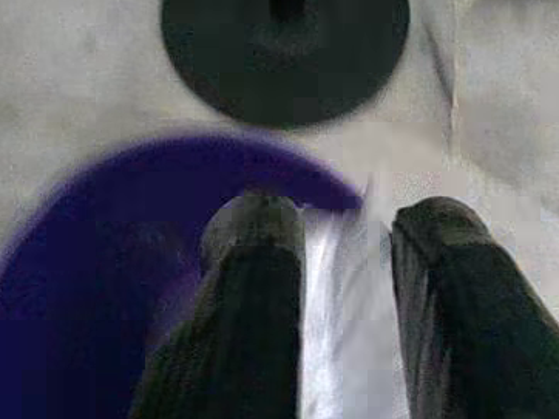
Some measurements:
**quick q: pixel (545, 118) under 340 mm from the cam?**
nope

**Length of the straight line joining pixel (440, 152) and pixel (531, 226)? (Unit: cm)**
They're about 13.1 cm apart.

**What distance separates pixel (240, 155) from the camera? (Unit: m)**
Looks like 0.421 m.

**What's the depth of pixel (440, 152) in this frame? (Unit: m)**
Roughly 0.699 m.

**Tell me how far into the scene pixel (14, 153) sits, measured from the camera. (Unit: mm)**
Maybe 682 mm.

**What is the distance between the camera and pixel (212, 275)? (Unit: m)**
Approximately 0.072 m.

